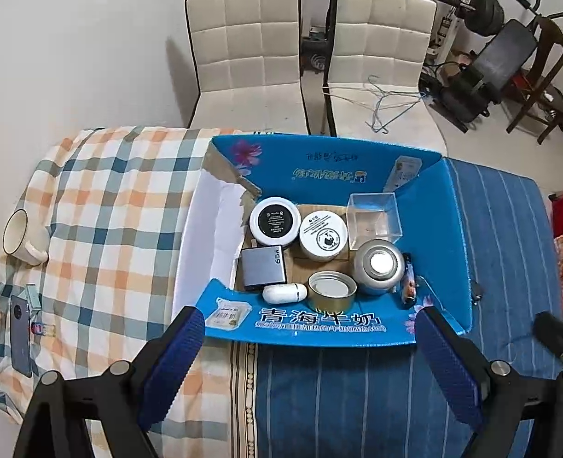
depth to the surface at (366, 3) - 69.1 centimeters
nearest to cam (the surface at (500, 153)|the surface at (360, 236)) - the surface at (360, 236)
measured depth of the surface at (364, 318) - 32.2 centimeters
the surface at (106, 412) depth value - 5.3 centimeters
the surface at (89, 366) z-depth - 33.9 centimeters
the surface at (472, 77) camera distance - 120.0 centimeters
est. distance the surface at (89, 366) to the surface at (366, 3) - 119.4 centimeters
